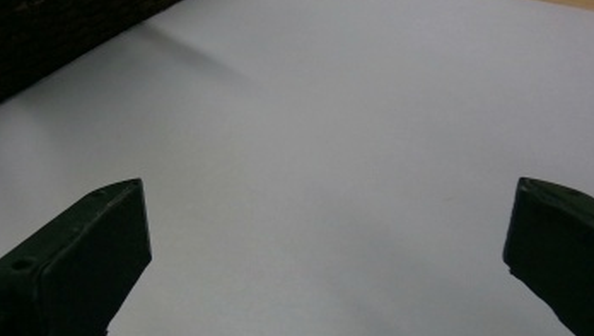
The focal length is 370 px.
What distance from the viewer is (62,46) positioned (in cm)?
38.8

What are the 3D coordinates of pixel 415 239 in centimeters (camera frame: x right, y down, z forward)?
(6.4, 3.9, 20.1)

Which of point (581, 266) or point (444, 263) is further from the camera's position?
point (444, 263)

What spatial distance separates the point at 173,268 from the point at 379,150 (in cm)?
14.8

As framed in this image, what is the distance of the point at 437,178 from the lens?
0.223m

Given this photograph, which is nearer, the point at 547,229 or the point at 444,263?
the point at 547,229

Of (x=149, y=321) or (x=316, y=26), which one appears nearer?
(x=149, y=321)

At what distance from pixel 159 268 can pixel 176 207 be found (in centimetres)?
4.4

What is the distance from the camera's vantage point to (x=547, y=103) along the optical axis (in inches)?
9.65

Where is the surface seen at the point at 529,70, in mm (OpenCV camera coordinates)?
(168, -70, 267)

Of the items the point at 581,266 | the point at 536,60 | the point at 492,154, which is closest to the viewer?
the point at 581,266

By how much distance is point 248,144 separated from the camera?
10.70 inches

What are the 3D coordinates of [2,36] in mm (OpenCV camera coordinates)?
(-284, -127, 350)

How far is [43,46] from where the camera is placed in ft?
1.233

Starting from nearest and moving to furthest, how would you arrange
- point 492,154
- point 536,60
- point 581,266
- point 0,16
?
point 581,266
point 492,154
point 536,60
point 0,16

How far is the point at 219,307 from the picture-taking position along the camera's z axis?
7.71 inches

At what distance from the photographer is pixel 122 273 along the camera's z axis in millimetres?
79

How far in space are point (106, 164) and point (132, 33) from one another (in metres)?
0.213

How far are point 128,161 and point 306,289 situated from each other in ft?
0.574

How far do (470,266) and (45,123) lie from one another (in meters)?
0.366

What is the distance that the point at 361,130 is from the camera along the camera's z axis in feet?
0.852

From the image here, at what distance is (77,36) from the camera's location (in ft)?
1.289

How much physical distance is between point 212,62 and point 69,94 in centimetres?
14.9
